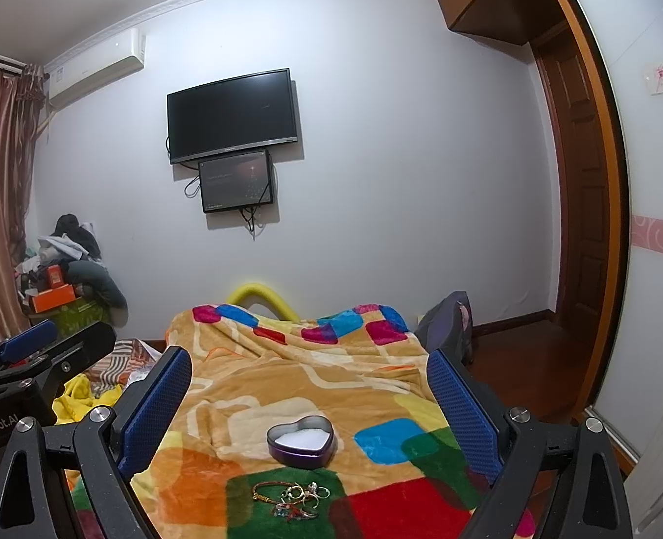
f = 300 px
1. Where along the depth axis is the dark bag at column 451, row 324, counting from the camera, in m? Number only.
1.488
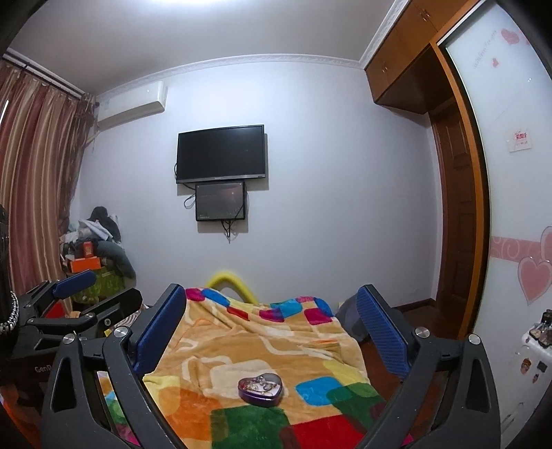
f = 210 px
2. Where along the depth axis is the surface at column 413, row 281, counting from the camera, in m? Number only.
1.681
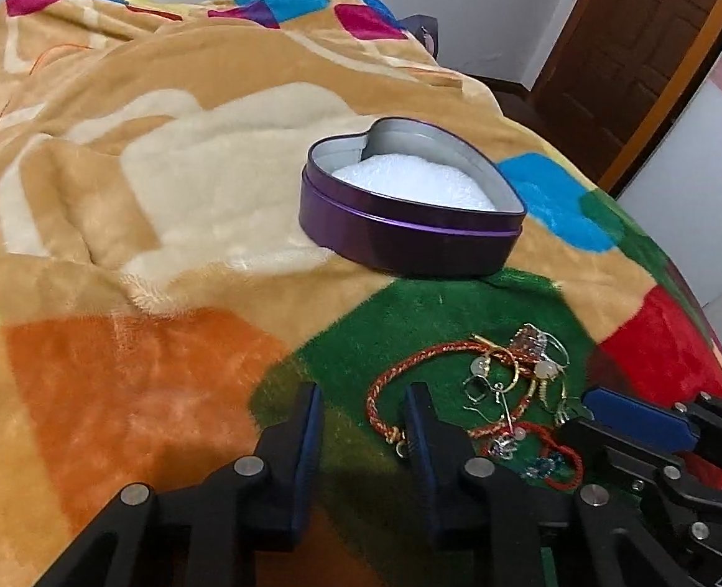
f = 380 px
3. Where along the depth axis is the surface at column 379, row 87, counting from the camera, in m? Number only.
0.269
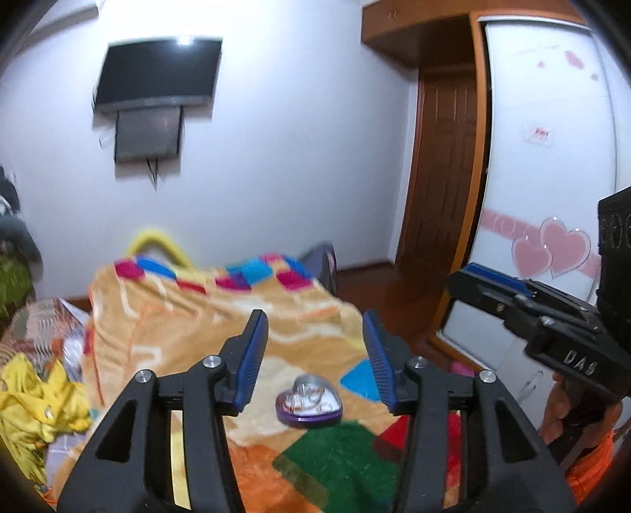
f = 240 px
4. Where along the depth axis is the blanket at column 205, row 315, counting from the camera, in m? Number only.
0.518
